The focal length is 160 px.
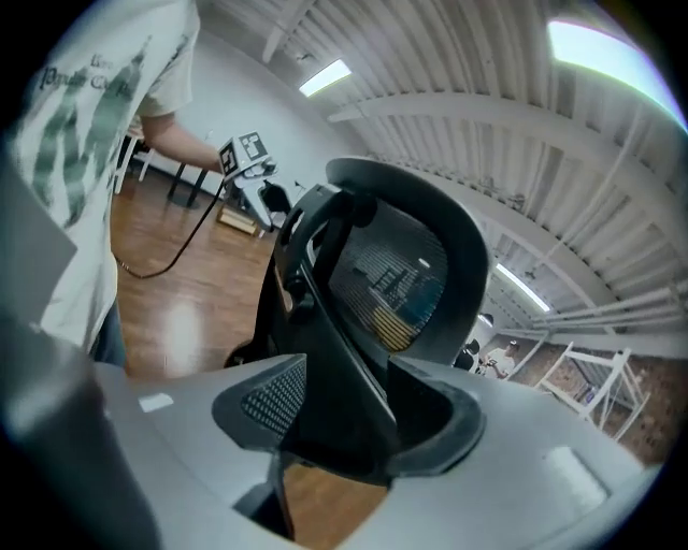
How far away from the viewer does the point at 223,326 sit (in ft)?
3.58

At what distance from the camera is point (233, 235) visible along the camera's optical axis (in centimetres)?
220.5

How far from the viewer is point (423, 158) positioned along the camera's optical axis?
2498 millimetres

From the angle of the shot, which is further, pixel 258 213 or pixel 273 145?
pixel 273 145

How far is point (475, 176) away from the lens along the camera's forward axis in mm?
1868

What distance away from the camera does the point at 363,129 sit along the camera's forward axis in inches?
111.73

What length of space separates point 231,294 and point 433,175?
3732mm

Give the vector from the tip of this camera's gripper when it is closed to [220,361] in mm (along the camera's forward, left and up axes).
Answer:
(768, 845, -537)

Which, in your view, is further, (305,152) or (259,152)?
(305,152)

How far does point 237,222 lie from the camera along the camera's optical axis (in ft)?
7.56

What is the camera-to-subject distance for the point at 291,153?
2.94m

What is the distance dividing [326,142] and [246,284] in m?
3.46

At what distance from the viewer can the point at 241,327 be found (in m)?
1.22

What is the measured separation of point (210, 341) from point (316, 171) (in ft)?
12.68

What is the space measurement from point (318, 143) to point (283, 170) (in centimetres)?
99.5

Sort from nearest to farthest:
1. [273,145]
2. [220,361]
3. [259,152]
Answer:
[259,152]
[220,361]
[273,145]

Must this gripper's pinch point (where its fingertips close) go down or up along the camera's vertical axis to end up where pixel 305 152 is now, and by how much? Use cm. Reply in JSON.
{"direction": "up", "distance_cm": 278.4}

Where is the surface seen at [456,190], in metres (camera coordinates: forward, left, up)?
(2.316, -1.918, 1.470)

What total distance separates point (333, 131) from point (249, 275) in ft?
11.58

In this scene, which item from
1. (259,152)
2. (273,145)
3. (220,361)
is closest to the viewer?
(259,152)

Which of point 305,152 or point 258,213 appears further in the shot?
point 305,152

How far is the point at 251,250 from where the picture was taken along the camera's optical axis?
2252mm

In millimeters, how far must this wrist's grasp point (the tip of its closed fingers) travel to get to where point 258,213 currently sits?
281

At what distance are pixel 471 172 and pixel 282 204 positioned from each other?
294.3 centimetres

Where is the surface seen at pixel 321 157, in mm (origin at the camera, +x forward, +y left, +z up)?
(3255, 546, 2726)

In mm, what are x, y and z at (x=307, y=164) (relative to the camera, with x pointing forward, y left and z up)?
(3246, 858, 2521)
